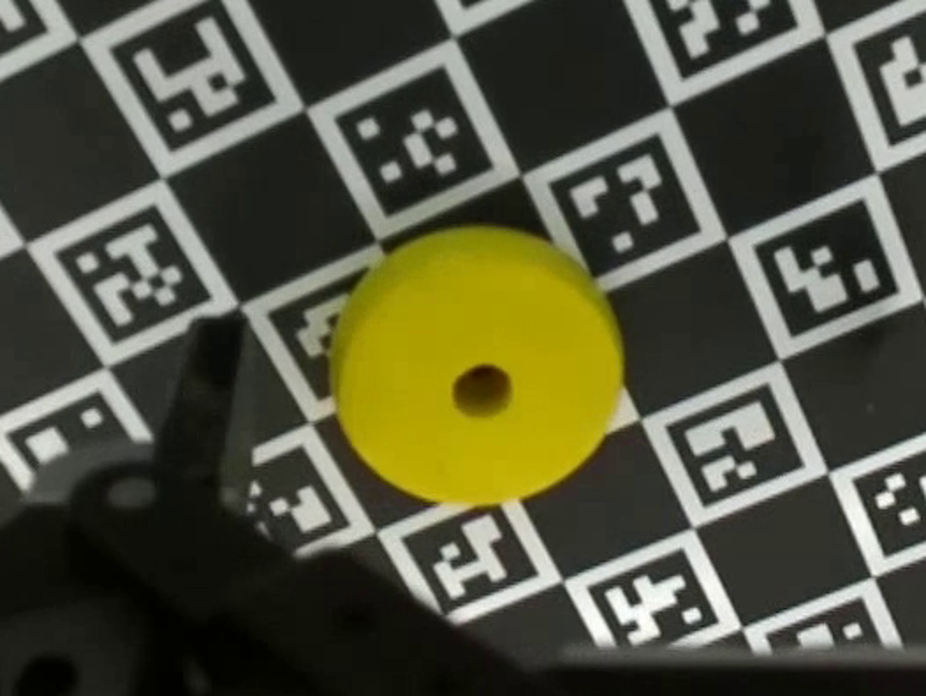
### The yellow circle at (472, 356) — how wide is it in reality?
1.4 in

